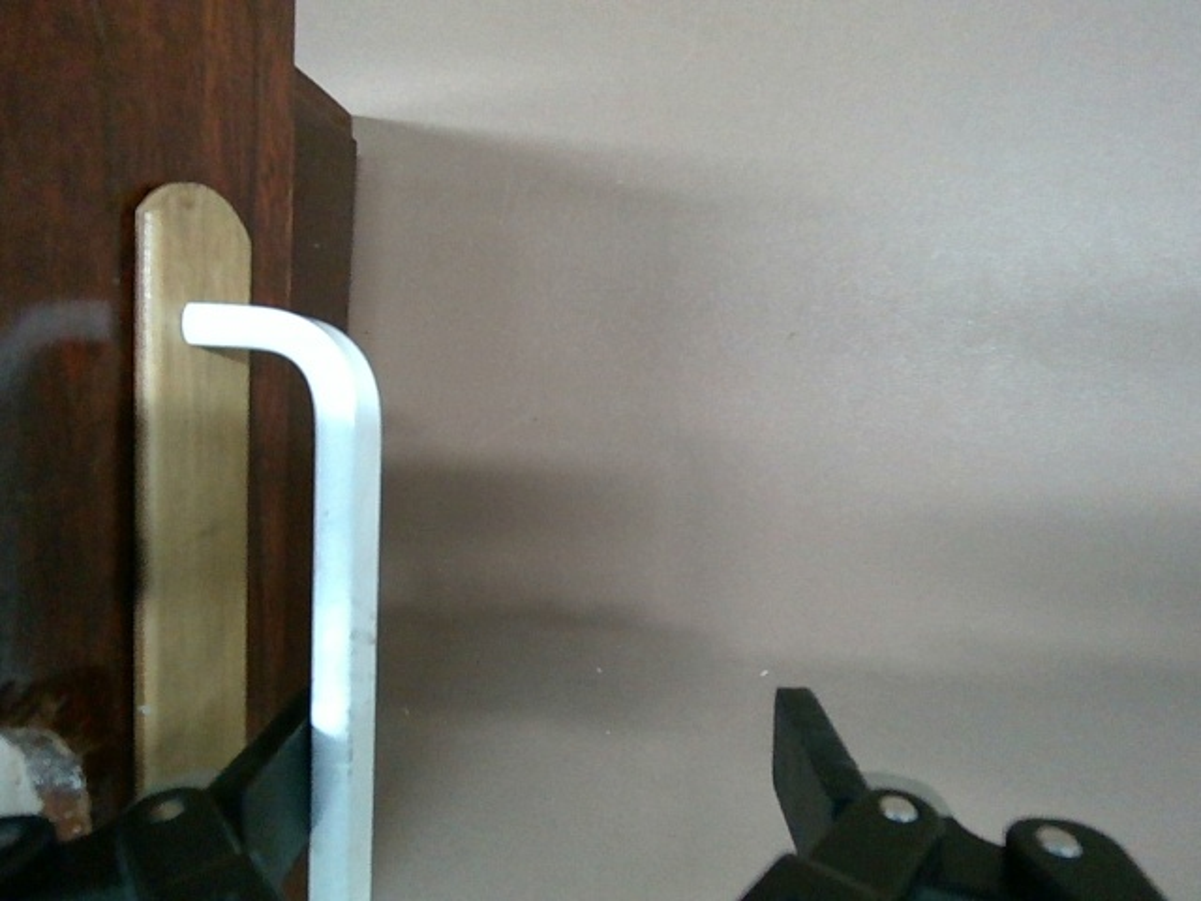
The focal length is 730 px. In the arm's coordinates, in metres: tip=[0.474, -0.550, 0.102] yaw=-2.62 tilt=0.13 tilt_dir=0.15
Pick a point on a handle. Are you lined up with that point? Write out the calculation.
Handle: pixel (334, 366)
Spot straight below the gripper: (616, 610)
Error right in the picture: about -0.030 m
Error up in the picture: about 0.080 m
Picture right, in the arm's axes = (cos(yaw), sin(yaw)) = (cos(-2.62), sin(-2.62)) = (-0.867, -0.498)
Picture up, in the arm's axes = (-sin(yaw), cos(yaw)) = (0.498, -0.867)
Move = error right * picture right + error up * picture up = -0.030 * (-0.867, -0.498) + 0.080 * (0.498, -0.867) = (0.066, -0.054) m
Target = tip + move = (0.474, -0.550) + (0.066, -0.054) = (0.540, -0.604) m
Distance to move = sqrt(0.066^2 + (-0.054)^2) = 0.085 m
Lined up (within 0.02 m)? 0.085 >= 0.02, so no
